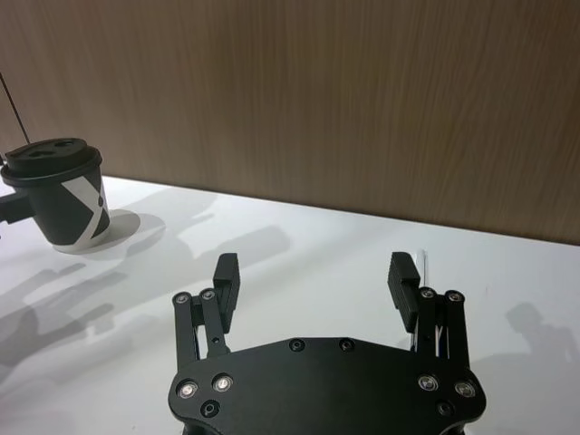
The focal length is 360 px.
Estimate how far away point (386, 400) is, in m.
0.10
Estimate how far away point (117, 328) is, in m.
0.30
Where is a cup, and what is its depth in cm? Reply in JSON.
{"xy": [53, 174], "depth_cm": 33.9}
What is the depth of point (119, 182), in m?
0.54
